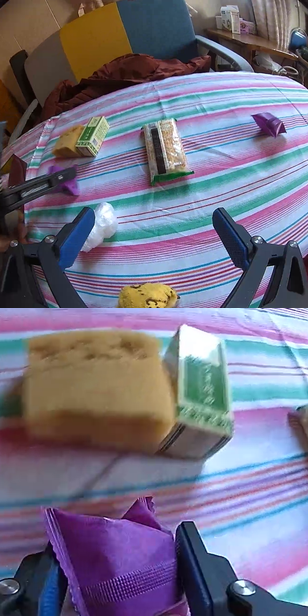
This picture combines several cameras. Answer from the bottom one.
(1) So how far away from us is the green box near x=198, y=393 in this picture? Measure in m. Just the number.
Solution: 0.147
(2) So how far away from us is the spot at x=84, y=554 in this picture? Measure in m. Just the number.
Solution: 0.093
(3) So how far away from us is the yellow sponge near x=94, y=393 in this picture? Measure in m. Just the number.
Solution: 0.125
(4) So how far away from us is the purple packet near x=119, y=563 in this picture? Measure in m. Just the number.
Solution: 0.095
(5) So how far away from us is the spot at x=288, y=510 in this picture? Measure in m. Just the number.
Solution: 0.175
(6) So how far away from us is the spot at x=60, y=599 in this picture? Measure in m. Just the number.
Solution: 0.091
